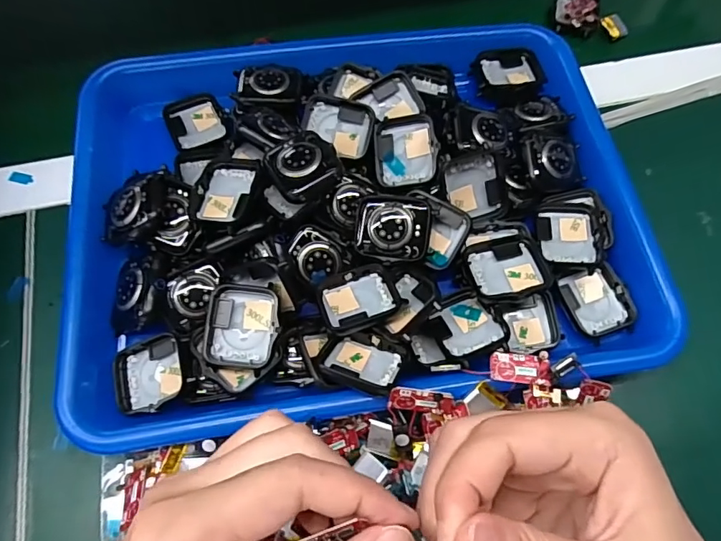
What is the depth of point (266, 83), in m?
0.314
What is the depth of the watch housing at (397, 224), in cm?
27.1
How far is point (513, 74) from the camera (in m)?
0.337
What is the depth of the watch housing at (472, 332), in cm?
26.1
